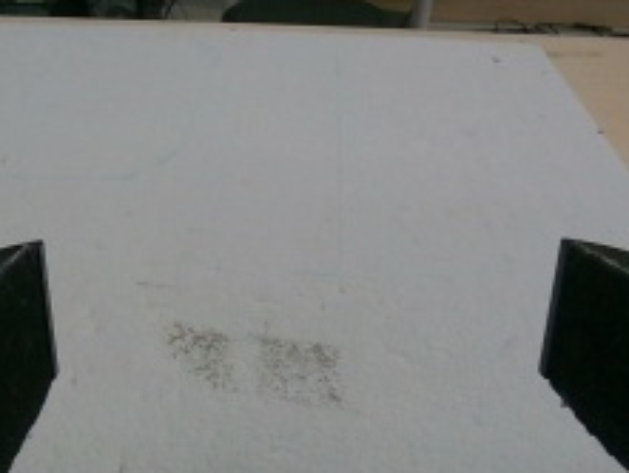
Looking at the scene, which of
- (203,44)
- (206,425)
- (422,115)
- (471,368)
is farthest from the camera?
(203,44)

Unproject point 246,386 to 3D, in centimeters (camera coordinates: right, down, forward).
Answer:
(-1.9, 4.1, 16.8)

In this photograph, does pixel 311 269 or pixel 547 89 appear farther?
pixel 547 89

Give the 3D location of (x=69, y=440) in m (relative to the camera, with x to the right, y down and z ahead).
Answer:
(-0.062, 0.052, 0.149)

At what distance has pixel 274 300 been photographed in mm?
198

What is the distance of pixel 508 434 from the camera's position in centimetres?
16.4

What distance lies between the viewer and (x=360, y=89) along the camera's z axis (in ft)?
1.11

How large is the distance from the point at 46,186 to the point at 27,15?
56.99 inches

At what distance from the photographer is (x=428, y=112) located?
12.61 inches

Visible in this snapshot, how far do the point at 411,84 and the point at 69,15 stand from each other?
146.4 centimetres

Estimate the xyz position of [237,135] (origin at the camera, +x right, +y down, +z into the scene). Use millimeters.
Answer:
(-37, -47, 289)

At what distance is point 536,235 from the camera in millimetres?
238

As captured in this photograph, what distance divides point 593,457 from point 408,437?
4.5 centimetres

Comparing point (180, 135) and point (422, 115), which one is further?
point (422, 115)

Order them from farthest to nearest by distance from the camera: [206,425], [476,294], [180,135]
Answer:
[180,135]
[476,294]
[206,425]

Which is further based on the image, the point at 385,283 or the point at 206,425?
the point at 385,283

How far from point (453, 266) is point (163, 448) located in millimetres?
117

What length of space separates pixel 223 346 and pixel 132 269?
0.05 m

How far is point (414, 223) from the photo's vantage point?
23.8 centimetres

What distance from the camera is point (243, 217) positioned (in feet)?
0.77

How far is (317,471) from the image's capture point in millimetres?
150

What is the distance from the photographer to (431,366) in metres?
0.18
